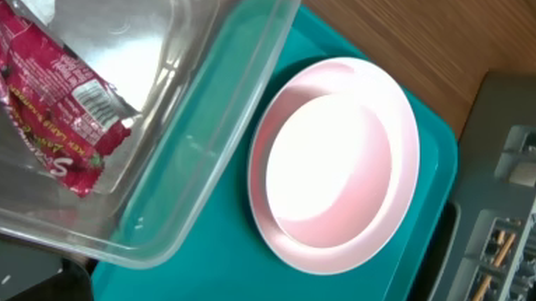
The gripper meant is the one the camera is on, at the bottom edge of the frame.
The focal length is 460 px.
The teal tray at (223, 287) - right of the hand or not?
Nope
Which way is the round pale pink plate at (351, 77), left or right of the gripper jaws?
Right
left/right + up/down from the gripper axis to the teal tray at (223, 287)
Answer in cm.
Left 6.9 cm / down 19.4 cm
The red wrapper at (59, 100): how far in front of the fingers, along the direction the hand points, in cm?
17.0 cm
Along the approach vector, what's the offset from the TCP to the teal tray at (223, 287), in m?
0.198 m
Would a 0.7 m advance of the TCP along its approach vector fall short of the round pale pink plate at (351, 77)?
Nope
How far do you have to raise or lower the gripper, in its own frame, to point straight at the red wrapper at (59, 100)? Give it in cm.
Down 2.4 cm
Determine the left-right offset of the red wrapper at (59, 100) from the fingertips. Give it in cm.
Left 14.4 cm
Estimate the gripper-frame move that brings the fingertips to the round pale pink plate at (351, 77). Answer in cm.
Right 3.5 cm / down 5.6 cm / forward 30.3 cm
